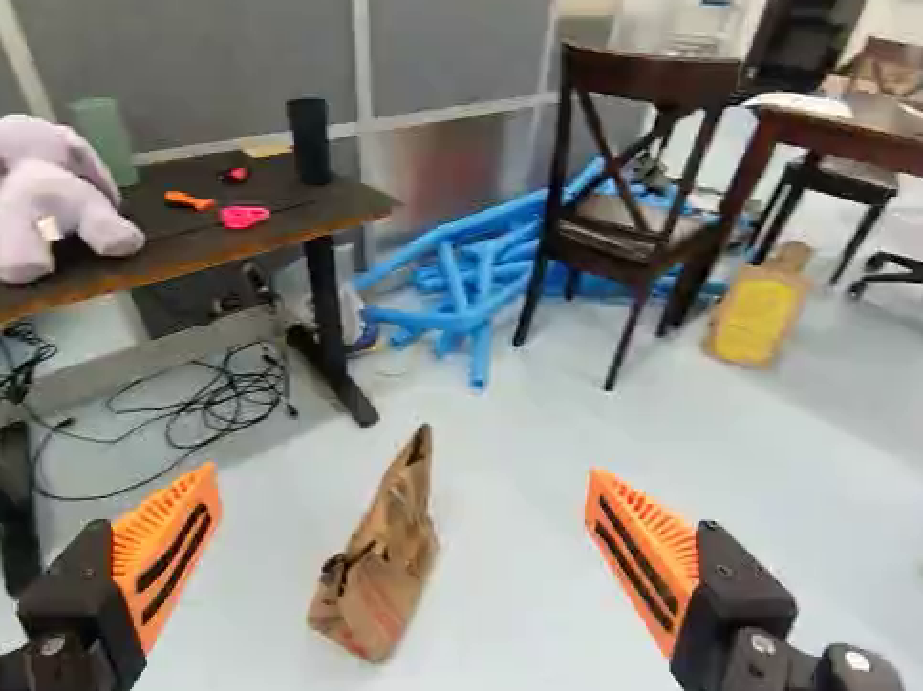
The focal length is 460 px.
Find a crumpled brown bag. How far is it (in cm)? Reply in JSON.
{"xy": [381, 567], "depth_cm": 79.6}
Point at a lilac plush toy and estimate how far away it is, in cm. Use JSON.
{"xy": [42, 203], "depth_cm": 71.2}
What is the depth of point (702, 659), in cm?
11.2
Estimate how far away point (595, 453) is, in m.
1.292
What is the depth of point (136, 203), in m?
0.958
